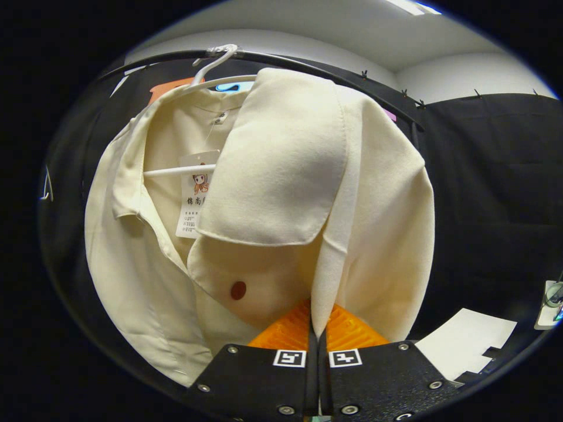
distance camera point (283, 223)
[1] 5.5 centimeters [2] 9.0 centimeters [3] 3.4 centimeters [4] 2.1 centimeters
2
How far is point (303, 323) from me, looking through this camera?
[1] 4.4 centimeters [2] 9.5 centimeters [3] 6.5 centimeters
2
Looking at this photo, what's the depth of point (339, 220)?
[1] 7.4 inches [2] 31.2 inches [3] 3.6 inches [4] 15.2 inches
3
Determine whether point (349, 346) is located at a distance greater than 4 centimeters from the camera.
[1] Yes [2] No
1
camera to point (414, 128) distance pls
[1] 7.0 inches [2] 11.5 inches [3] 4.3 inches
2
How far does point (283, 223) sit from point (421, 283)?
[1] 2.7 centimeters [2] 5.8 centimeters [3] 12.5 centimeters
3
